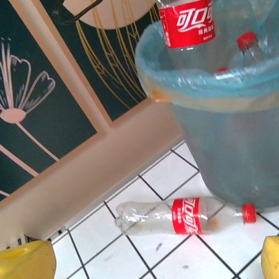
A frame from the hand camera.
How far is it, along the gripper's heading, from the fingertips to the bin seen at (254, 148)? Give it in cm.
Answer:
22.0 centimetres
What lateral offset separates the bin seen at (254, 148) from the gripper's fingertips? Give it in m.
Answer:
right 0.126 metres
